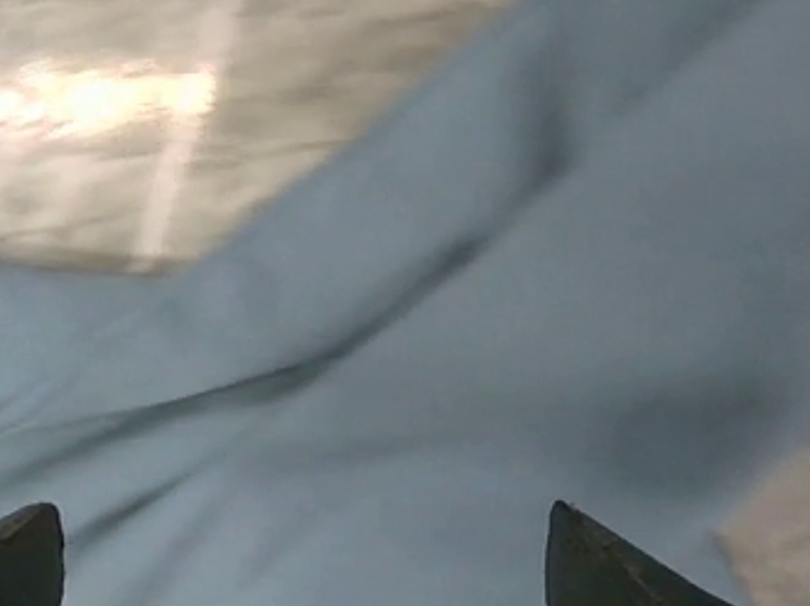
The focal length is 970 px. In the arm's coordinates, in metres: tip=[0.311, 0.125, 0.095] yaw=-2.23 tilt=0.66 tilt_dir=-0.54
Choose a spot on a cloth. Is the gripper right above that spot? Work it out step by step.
Cloth: at (671, 209)
Spot straight below the gripper: (348, 411)
Error right in the image ≈ 0.072 m
Error up in the image ≈ 0.048 m
Image right, in the arm's axes = (cos(yaw), sin(yaw)) = (cos(-2.23), sin(-2.23)) = (-0.612, -0.790)
Image up, in the arm's axes = (-sin(yaw), cos(yaw)) = (0.790, -0.612)
Move = error right × image right + error up × image up = 0.072 × (-0.612, -0.790) + 0.048 × (0.790, -0.612) = (-0.006, -0.086) m
Goal = tip + move = (0.311, 0.125) + (-0.006, -0.086) = (0.305, 0.039) m
Distance to move = √((-0.006)² + (-0.086)²) = 0.086 m
Lined up (within 0.02 m)? 0.086 ≥ 0.02, so no
